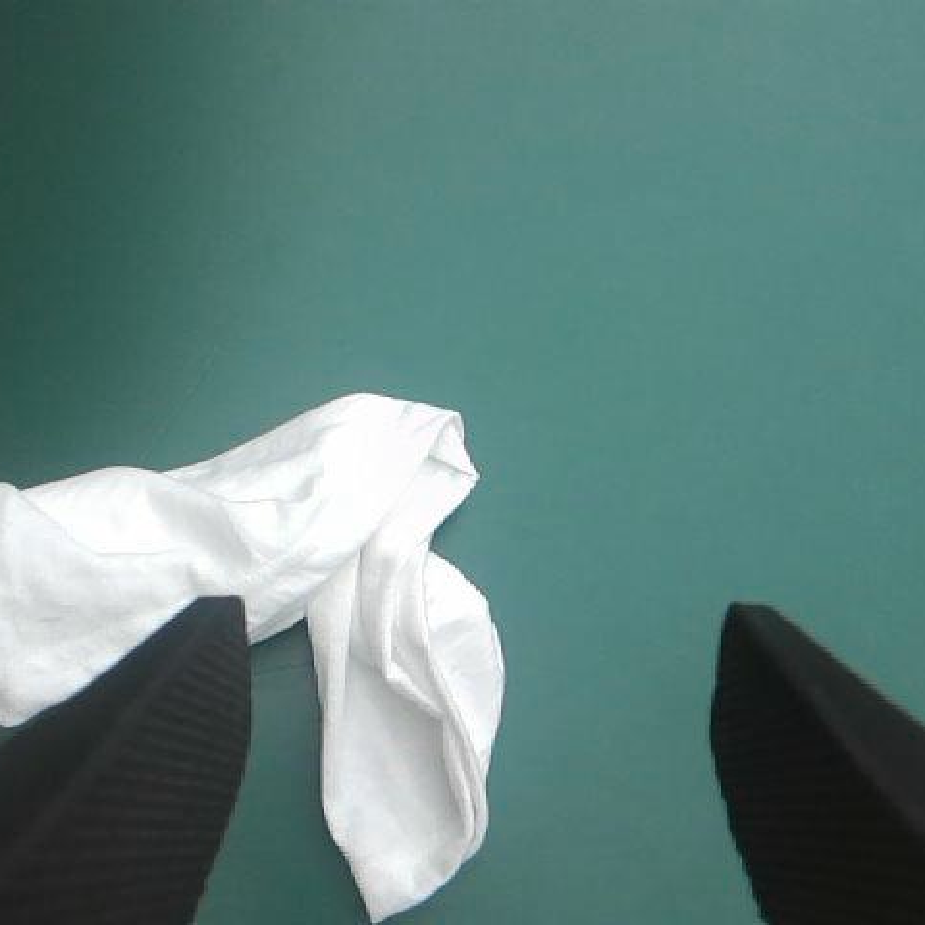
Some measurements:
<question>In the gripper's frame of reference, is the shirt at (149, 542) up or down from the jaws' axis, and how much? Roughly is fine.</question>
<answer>Go 3 inches down.</answer>
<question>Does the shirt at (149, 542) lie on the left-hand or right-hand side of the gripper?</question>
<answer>Looks like left.</answer>
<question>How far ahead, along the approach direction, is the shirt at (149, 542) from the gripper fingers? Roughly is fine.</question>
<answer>8 inches or so.</answer>
